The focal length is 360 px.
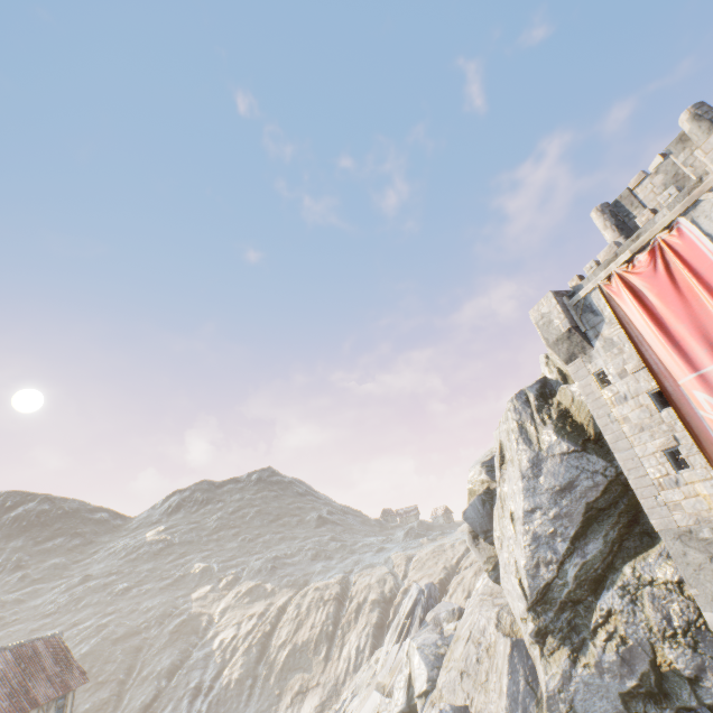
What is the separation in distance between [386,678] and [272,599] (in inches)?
1375

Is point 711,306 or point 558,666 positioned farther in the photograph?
point 558,666

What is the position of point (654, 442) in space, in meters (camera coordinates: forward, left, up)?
(12.15, -10.05, -2.92)

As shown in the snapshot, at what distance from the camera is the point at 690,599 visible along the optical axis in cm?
1251

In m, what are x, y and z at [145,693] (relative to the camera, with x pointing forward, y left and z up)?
(40.75, 24.20, -38.60)

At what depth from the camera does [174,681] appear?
139ft

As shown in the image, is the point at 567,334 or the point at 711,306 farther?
the point at 567,334

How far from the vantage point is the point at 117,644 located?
4993 cm

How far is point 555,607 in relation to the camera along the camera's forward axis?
16.0 meters

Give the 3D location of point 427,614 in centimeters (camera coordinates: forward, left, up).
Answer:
(3171, -629, -2295)

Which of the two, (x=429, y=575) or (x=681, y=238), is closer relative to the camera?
(x=681, y=238)

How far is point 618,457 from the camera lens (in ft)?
43.8

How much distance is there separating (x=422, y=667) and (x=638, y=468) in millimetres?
22731

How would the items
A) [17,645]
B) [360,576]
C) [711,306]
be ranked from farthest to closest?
[360,576], [17,645], [711,306]

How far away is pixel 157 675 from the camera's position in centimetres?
4332

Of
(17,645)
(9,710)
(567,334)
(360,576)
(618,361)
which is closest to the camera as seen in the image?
(618,361)

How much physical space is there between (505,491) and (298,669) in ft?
125

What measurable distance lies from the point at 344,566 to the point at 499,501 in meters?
57.5

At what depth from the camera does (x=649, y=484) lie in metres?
12.4

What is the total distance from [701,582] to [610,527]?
4.02m

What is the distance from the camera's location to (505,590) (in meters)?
20.5

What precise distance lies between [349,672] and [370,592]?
13061mm

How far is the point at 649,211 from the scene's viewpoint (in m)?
12.2
